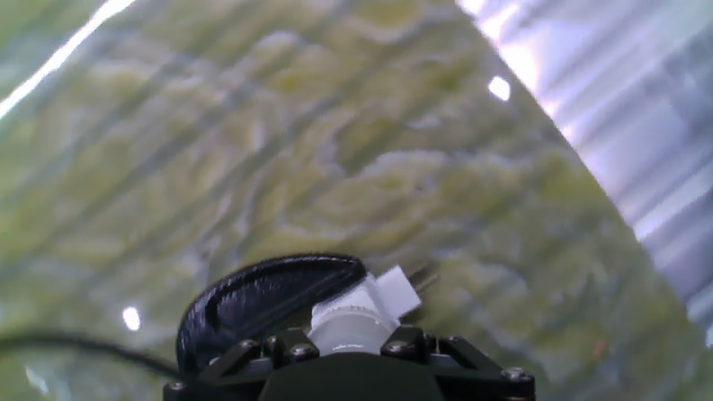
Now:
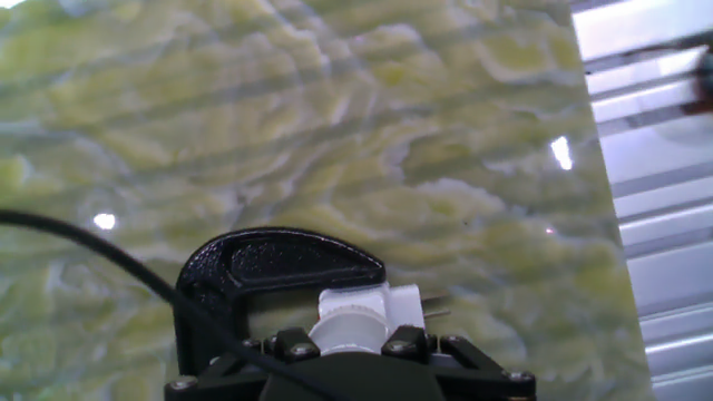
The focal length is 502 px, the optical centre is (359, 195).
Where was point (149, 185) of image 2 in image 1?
[115, 279]
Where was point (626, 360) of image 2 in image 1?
[621, 251]
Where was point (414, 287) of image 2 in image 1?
[397, 268]
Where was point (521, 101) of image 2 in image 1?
[419, 53]
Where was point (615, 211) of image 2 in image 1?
[548, 116]
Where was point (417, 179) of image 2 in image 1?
[356, 167]
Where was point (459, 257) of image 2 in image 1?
[426, 222]
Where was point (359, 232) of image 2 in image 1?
[324, 239]
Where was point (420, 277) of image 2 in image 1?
[399, 256]
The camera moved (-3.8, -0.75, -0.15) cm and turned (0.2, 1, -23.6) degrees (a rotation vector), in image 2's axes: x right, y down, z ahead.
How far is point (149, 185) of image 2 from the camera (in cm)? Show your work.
Same point in image 1: (115, 279)
Lens distortion: small
With the camera's turn undone = (115, 279) rotated by (-0.2, -1, 23.6) degrees = (90, 174)
Disparity in x = 90 - 149 = -59 px
Pixels from centre = 90 - 359 = -269 px
Depth = (focal length * move right - pixels from centre * move ahead) / disparity = (502 * (-3.8) - (-269) * (-0.15)) / (-59) = (-1907.6 - 40.35) / (-59) = -1947.95 / (-59) = 33.0 cm
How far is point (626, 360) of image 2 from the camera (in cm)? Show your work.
Same point in image 1: (621, 251)
Lens distortion: small
With the camera's turn undone = (621, 251) rotated by (-0.2, -1, 23.6) degrees = (566, 350)
Disparity in x = 566 - 626 = -60 px
Pixels from centre = 566 - 359 = 207 px
Depth = (focal length * move right - pixels from centre * move ahead) / disparity = (502 * (-3.8) - 207 * (-0.15)) / (-60) = (-1907.6 - (-31.05)) / (-60) = -1876.55 / (-60) = 31.3 cm
